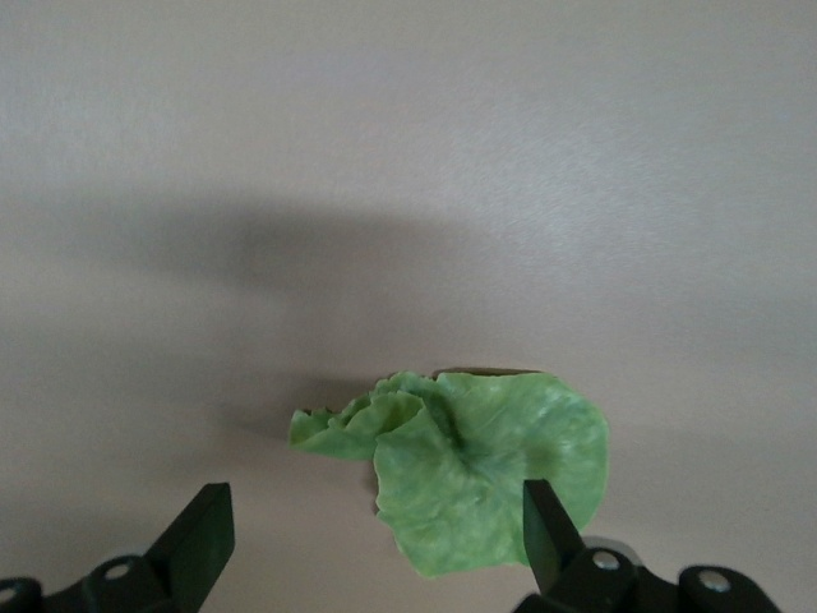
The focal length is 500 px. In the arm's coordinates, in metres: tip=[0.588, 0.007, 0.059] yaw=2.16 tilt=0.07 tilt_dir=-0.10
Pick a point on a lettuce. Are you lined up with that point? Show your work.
Lettuce: at (479, 474)
Spot straight below the gripper: (391, 421)
Error right in the image ≈ 0.039 m
Error up in the image ≈ -0.028 m
Image right, in the arm's axes = (cos(yaw), sin(yaw)) = (cos(2.16), sin(2.16)) = (-0.556, 0.831)
Image up, in the arm's axes = (-sin(yaw), cos(yaw)) = (-0.831, -0.556)
Move = error right × image right + error up × image up = 0.039 × (-0.556, 0.831) + (-0.028) × (-0.831, -0.556) = (0.002, 0.048) m
Target = tip + move = (0.588, 0.007) + (0.002, 0.048) = (0.590, 0.055) m
Length of the move = √(0.002² + 0.048²) = 0.048 m
Lined up (within 0.02 m)? 0.048 ≥ 0.02, so no
